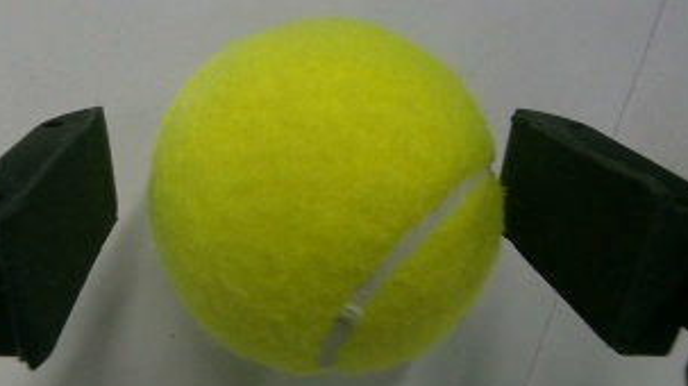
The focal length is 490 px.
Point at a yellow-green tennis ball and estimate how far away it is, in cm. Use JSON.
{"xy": [325, 191], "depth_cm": 6.6}
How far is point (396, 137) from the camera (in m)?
0.069
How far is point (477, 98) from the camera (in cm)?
15.4
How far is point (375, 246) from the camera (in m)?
0.067
